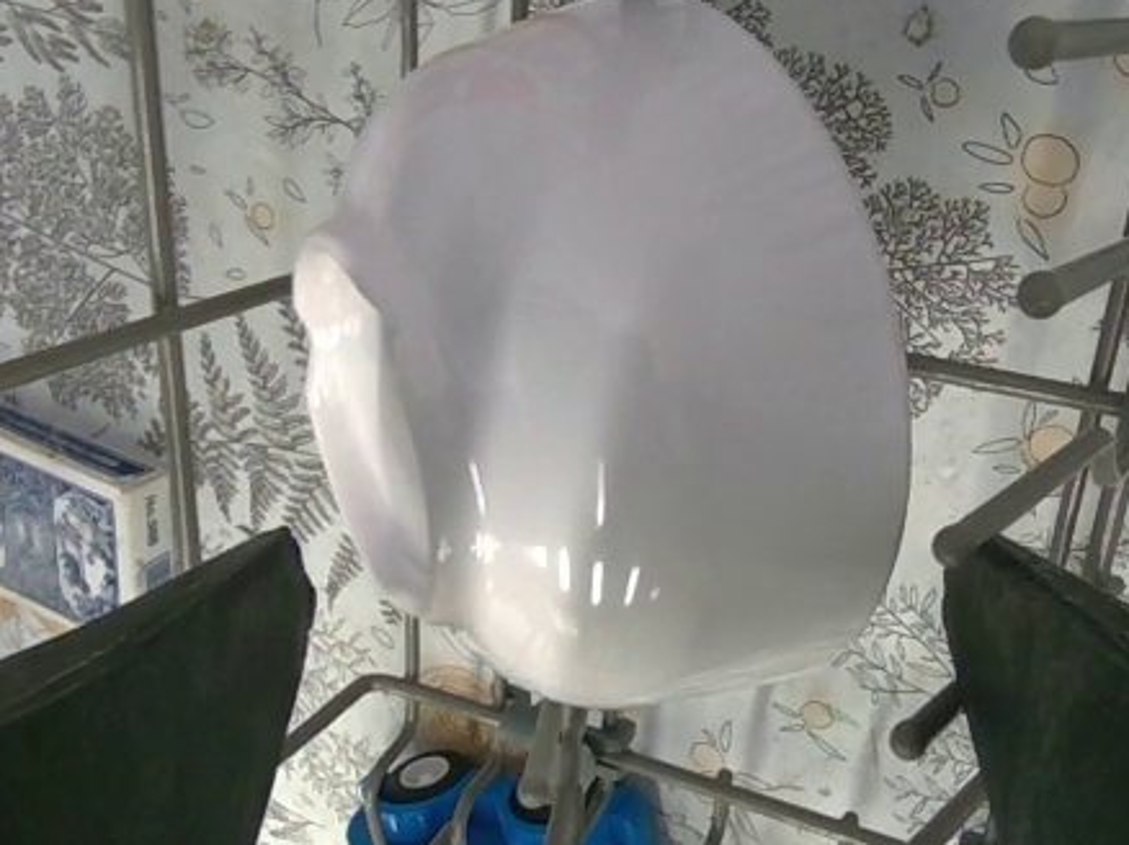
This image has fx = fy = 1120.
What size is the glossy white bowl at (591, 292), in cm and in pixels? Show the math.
Real span: about 9.4 cm
Opposite edges: (495, 36), (713, 689)
Apparent span = sqrt((713 - 495)^2 + (689 - 36)^2) = 688 px
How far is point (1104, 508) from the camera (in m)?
0.24
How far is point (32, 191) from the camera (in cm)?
34.1
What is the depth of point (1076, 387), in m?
0.23
